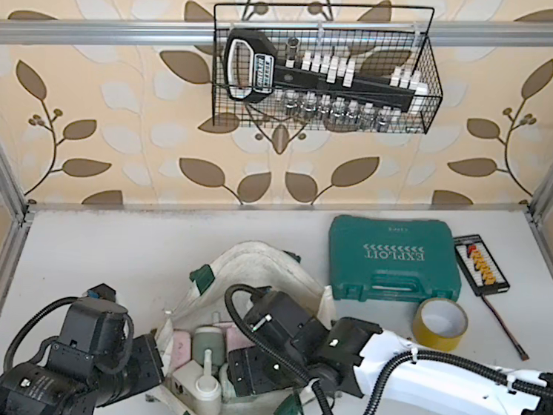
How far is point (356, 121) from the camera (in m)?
0.902
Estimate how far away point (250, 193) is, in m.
1.227
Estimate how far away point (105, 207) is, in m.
1.239
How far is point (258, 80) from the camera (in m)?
0.884
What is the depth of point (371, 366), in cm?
57.5
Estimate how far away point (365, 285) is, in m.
1.027
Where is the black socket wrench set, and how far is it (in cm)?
(311, 87), 86.6 cm
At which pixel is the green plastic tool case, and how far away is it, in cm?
(373, 259), 106.7 cm
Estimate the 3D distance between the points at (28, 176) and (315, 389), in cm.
88.2
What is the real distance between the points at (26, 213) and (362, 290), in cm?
77.3
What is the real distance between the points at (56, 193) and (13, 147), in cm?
13.9
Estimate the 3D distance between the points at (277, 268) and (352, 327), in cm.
25.3
